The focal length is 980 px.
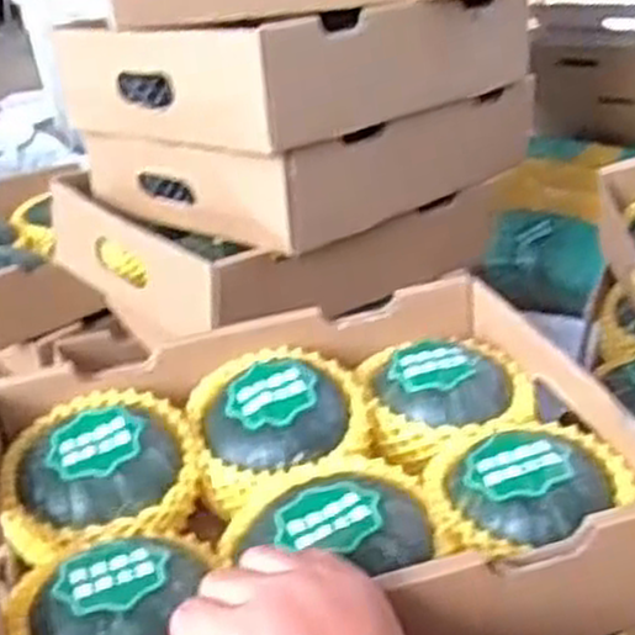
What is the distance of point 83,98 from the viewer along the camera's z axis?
0.830m

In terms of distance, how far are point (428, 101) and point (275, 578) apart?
0.530m

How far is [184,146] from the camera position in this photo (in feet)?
2.544

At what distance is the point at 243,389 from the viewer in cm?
62.2

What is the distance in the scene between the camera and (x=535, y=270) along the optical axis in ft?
4.239

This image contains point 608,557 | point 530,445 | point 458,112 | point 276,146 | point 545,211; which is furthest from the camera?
point 545,211

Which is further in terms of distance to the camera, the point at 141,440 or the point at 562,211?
the point at 562,211

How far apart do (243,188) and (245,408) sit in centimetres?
22.2

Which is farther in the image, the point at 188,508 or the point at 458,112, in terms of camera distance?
the point at 458,112

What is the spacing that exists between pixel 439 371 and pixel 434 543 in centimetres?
14.0

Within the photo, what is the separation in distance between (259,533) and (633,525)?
0.631 feet

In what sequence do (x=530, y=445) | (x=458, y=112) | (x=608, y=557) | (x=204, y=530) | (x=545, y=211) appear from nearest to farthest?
(x=608, y=557) < (x=530, y=445) < (x=204, y=530) < (x=458, y=112) < (x=545, y=211)

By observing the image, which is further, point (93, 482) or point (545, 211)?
point (545, 211)

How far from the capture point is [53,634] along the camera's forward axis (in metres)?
0.475

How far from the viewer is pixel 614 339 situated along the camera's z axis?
0.878 m

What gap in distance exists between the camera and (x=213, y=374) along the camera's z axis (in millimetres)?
650

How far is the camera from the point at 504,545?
51.0 cm

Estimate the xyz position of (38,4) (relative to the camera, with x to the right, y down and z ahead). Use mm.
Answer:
(-690, -774, 2444)

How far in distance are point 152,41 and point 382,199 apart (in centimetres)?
23.4

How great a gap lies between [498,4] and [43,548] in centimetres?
58.9

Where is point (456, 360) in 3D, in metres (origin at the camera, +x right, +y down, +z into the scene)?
(0.090, 0.028, 0.642)

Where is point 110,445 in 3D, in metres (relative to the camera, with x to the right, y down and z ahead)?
(-0.124, 0.077, 0.582)

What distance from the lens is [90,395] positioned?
634 millimetres
